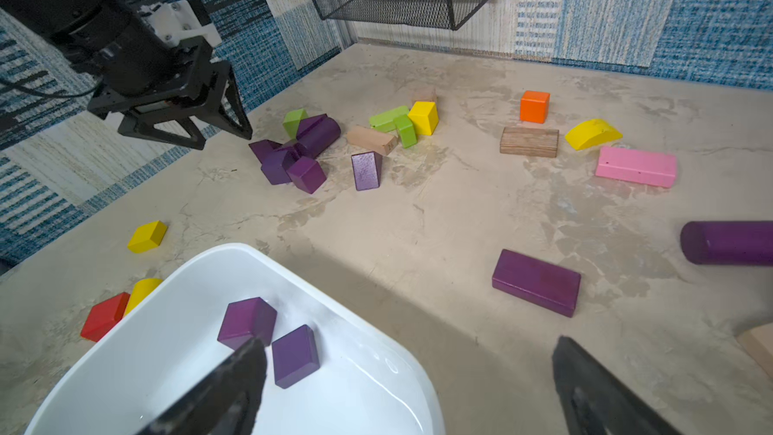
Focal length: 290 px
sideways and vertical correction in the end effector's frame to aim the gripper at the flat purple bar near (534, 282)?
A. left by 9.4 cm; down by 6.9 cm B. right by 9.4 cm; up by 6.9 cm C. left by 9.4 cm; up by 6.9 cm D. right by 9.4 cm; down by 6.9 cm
D.
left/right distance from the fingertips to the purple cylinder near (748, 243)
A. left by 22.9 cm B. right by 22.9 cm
B.
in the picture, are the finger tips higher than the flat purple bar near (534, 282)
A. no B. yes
A.
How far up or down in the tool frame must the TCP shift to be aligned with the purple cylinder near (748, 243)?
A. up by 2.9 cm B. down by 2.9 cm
B.
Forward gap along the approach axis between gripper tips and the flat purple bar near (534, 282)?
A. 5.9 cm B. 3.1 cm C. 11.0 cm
C.
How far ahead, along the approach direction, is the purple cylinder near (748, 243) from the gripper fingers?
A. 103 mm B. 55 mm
A.
